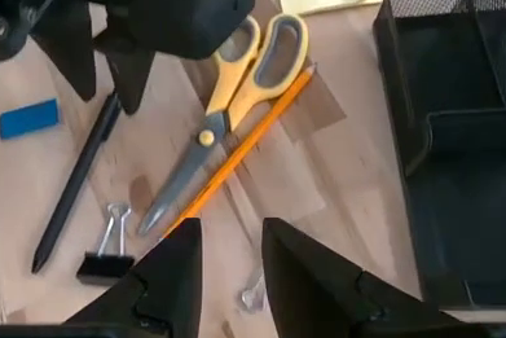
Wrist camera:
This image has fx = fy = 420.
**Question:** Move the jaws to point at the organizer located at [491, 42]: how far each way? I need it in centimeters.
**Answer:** 16.8 cm right, 3.5 cm up

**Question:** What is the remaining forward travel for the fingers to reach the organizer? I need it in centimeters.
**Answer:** 16.7 cm

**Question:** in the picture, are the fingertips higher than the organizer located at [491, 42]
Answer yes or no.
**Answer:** no

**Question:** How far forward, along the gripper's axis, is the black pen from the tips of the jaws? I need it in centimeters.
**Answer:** 19.8 cm

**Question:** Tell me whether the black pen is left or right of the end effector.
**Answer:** left

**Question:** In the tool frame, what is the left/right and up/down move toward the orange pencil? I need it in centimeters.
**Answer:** 6.4 cm right, 0.6 cm up

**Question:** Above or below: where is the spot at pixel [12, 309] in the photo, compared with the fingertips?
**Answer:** below

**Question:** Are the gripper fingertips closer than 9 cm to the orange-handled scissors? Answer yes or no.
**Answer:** no

